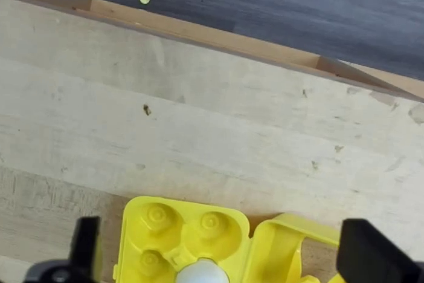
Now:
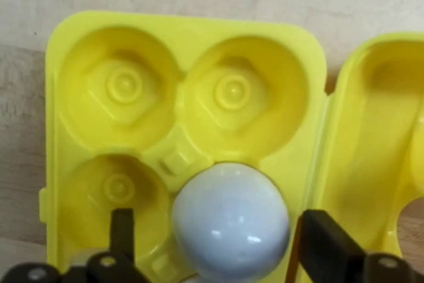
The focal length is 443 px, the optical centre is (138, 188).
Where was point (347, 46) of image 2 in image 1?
[267, 206]
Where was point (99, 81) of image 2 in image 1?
[145, 213]
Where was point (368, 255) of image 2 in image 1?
on the gripper
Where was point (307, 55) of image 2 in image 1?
[240, 222]
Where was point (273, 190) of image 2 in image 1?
[222, 276]
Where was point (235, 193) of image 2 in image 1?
[204, 278]
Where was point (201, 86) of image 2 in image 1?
[193, 224]
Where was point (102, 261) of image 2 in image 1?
on the gripper
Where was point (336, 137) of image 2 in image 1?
[254, 255]
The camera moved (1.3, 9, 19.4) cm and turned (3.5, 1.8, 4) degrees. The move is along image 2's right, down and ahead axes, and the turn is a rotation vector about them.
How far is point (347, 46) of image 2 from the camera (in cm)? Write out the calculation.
Match in image 1: (267, 206)
Lens distortion: small
Without the rotation = (267, 206) rotated by (-3.5, -1.8, -4) degrees = (254, 224)
Disparity in y = 224 − 46 = 178 px
Pixels from centre = 224 − 188 = 36 px
Depth = (focal length × move down − pixels from centre × move ahead) ÷ disparity = (443 × 9 − 36 × 19.4) ÷ 178 = (3987 − 698.4) ÷ 178 = 3288.6 ÷ 178 = 18.5 cm
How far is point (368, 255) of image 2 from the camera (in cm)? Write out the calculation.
Match in image 1: it moves with the camera, so can't triangulate
Depth ≈ 12.6 cm
